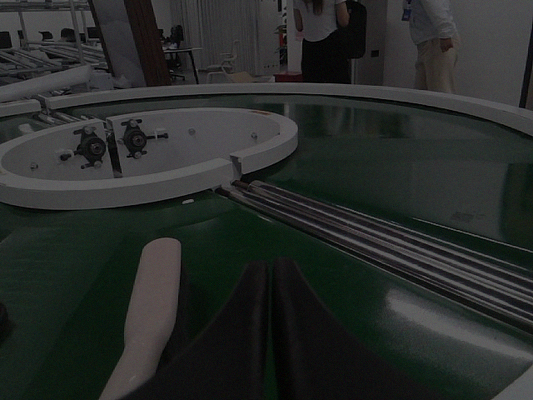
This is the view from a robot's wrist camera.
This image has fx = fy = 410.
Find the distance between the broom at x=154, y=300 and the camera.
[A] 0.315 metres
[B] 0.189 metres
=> [A] 0.315 metres
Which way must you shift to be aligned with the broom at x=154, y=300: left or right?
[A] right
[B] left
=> [B] left
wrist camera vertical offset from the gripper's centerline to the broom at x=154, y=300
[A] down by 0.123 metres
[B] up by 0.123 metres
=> [A] down by 0.123 metres
